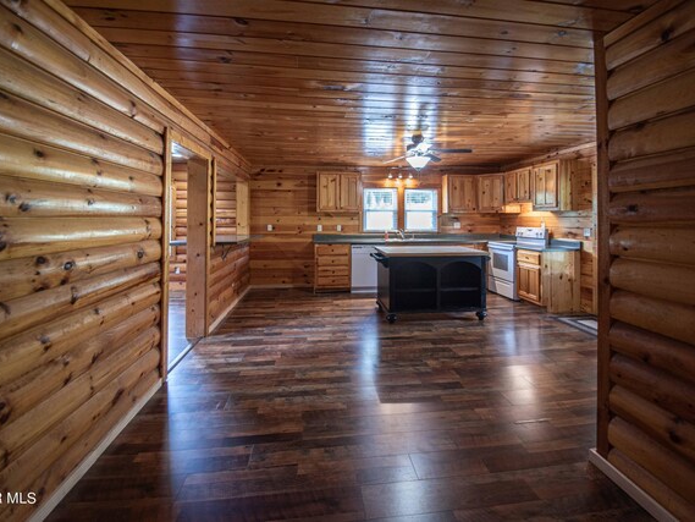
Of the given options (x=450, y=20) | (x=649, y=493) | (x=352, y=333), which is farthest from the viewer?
(x=352, y=333)

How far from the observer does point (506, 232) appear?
7062mm

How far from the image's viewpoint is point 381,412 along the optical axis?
7.80 ft

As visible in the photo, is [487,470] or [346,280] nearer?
[487,470]

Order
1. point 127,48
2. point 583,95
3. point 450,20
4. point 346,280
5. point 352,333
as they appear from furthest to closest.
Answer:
1. point 346,280
2. point 352,333
3. point 583,95
4. point 127,48
5. point 450,20

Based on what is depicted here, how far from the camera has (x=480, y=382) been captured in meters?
2.79

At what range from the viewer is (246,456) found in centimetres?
196

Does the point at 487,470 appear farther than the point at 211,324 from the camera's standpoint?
No

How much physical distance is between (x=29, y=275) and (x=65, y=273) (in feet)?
0.69

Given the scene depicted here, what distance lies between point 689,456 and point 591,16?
2143 mm

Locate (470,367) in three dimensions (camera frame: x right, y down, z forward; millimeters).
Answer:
(1106, 949, 3091)

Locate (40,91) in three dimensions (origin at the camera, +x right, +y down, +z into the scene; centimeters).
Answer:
(-131, -73, 157)

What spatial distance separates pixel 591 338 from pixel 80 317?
456cm

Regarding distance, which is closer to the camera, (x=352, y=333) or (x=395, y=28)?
(x=395, y=28)

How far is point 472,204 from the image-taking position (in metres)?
6.71

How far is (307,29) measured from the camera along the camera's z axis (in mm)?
2078

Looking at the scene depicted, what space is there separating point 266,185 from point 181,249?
2.09m

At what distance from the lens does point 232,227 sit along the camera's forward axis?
614 cm

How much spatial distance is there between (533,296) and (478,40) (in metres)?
4.24

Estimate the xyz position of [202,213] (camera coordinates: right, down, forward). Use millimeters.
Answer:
(-1573, -517, 3906)

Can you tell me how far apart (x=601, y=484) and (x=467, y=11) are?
2.50 meters

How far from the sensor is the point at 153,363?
8.95ft

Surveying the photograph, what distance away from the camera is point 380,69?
8.46ft
